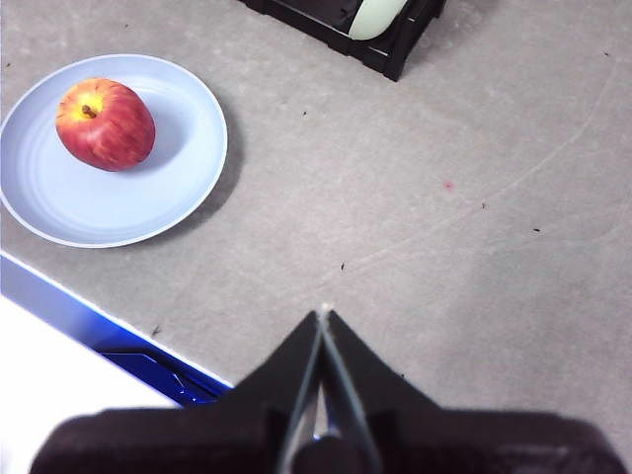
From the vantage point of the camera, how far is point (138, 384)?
0.343 meters

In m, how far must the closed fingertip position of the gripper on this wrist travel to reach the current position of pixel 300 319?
0.245

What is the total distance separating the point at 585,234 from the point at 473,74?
0.200 metres

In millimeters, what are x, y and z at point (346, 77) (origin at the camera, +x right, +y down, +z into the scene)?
(23, -166, 467)

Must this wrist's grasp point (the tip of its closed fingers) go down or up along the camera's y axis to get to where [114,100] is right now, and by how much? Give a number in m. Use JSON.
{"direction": "up", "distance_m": 0.131}

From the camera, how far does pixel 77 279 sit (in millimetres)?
373

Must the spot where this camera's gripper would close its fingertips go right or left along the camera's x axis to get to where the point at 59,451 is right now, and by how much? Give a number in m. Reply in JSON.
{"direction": "left", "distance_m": 0.031}

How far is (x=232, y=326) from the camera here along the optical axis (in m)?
0.368

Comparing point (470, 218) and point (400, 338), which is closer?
point (400, 338)

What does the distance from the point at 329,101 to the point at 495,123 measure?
0.170 meters

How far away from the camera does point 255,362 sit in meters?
0.358

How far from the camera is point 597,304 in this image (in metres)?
0.392

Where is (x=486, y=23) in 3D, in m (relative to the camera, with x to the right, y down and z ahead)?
(0.183, -0.239, 0.503)

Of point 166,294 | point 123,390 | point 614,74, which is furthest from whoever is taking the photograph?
point 614,74

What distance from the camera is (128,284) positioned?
0.375m

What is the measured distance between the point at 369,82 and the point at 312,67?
0.062 metres

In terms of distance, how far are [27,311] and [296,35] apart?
1.212 ft

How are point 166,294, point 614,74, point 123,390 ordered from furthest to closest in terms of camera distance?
point 614,74 > point 166,294 > point 123,390

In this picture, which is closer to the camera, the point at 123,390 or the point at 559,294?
the point at 123,390

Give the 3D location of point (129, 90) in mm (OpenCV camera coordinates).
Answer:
(-159, -119, 366)

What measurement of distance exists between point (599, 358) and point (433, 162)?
0.223 m

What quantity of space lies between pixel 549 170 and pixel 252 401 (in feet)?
1.437

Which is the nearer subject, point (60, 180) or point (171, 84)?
point (60, 180)

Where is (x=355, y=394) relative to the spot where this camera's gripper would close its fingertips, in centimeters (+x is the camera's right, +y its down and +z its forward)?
(0.6, 0.4, -5.0)

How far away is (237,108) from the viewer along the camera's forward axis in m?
0.447

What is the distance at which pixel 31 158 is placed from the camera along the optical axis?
1.356ft

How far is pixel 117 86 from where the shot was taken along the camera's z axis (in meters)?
0.356
